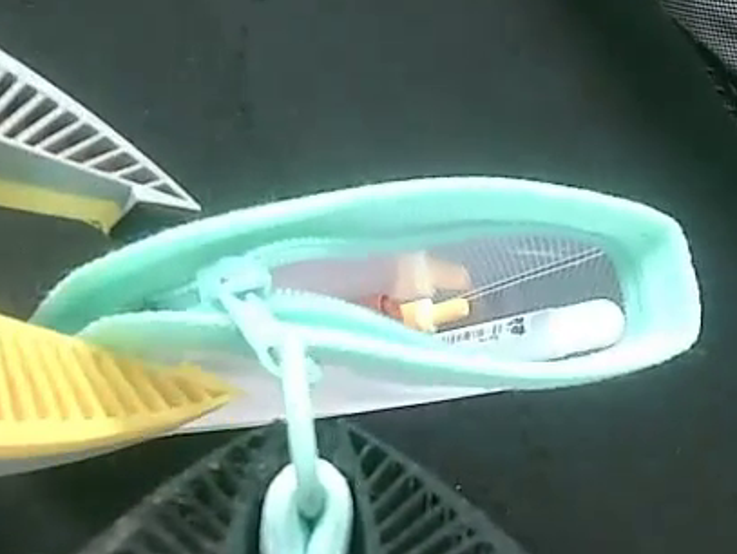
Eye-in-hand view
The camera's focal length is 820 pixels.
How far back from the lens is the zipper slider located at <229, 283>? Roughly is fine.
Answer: approx. 14 centimeters
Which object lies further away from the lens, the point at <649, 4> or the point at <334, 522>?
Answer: the point at <649, 4>
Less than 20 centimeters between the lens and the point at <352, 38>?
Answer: nope
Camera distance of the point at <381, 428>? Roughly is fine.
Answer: approx. 35 centimeters
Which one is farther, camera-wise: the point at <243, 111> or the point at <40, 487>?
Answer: the point at <243, 111>
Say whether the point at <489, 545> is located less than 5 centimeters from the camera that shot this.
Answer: nope
